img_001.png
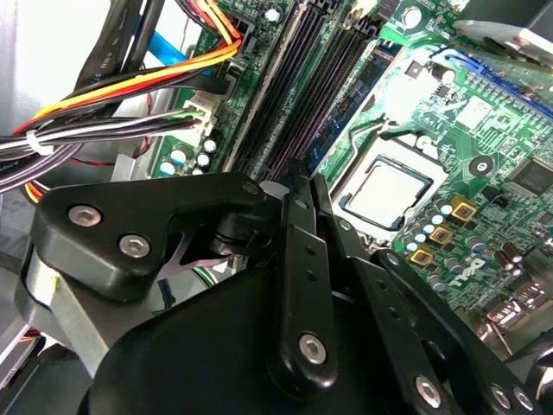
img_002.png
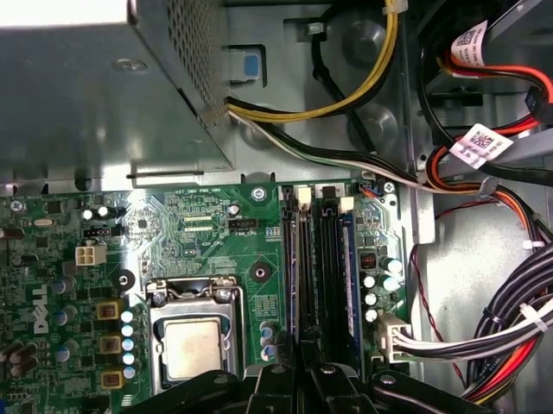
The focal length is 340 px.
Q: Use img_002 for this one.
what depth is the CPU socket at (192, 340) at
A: 182mm
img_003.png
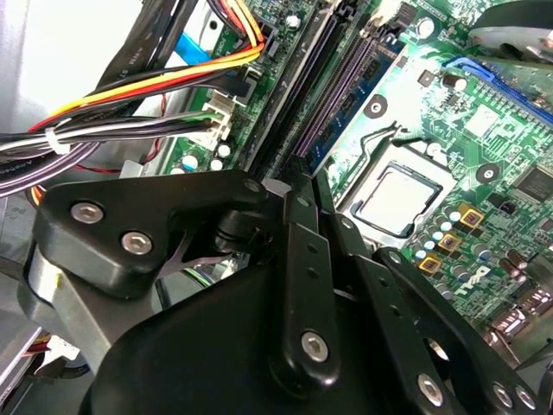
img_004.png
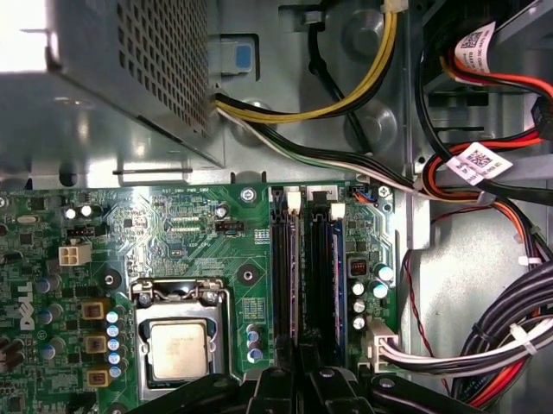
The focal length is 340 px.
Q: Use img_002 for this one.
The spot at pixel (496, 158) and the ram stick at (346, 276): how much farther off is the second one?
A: 48mm
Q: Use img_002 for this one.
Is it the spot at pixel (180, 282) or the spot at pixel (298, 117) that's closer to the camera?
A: the spot at pixel (298, 117)
